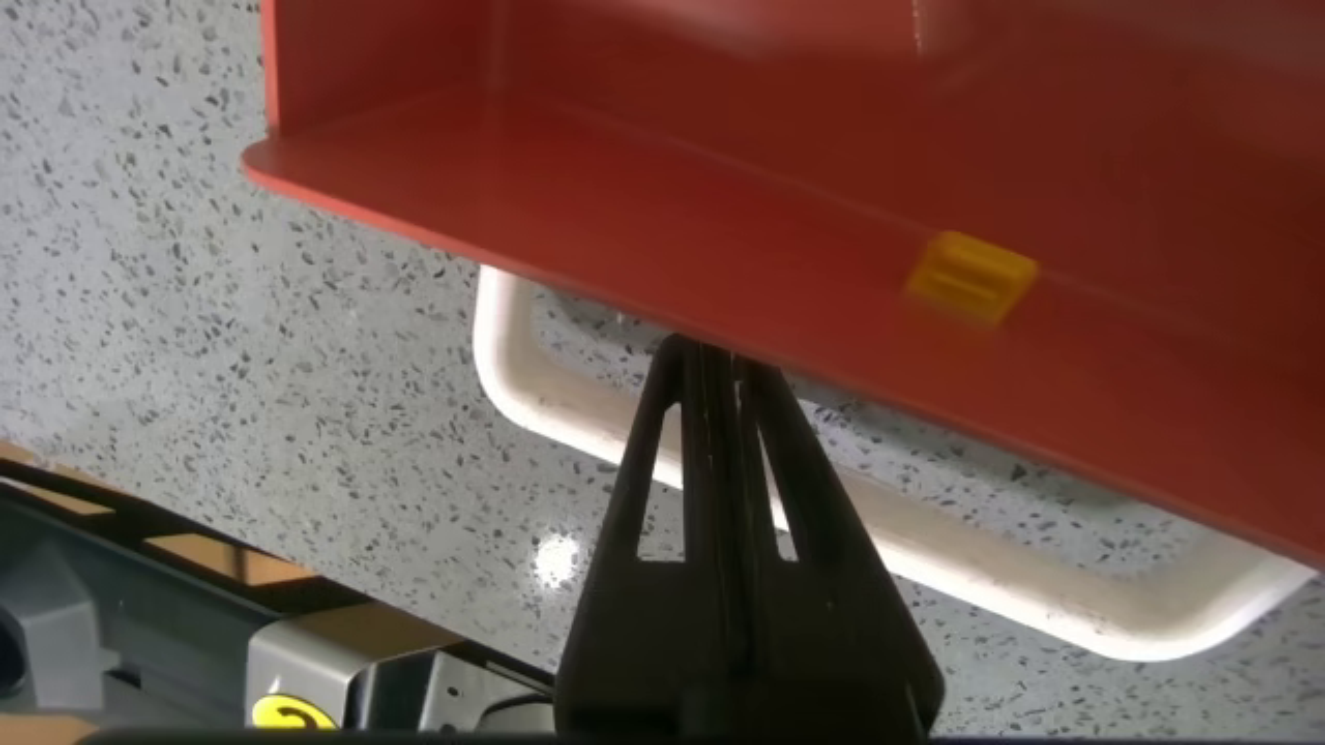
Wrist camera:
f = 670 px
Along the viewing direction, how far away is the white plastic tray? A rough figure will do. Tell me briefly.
Somewhere near 12 cm.

